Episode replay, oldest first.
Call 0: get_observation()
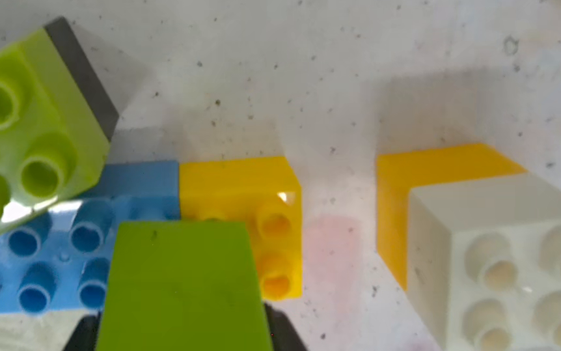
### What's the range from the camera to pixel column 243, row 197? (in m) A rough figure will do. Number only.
0.12

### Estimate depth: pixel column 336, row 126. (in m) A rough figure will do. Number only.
0.14

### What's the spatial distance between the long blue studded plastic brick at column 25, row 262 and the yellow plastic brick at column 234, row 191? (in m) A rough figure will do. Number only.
0.06

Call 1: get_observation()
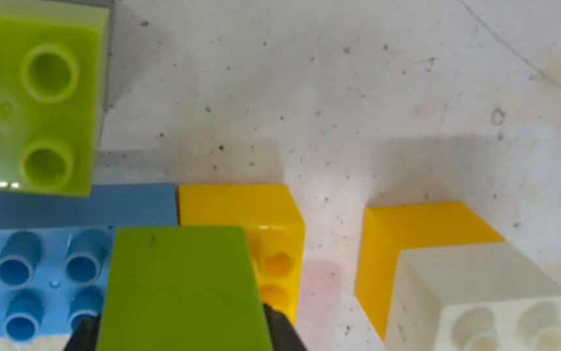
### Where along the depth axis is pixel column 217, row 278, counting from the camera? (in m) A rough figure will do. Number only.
0.10

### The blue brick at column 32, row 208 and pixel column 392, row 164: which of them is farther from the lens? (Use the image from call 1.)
pixel column 392, row 164

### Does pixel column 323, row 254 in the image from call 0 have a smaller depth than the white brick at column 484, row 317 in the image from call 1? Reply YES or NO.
NO

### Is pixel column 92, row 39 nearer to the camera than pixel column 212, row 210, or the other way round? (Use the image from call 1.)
pixel column 92, row 39

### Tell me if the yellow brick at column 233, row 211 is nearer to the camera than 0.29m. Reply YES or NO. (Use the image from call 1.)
YES

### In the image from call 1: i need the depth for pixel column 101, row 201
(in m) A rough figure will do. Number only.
0.11

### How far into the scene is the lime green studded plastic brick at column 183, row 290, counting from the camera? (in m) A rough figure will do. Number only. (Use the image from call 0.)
0.09

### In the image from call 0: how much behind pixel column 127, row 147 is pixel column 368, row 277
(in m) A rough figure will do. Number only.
0.04

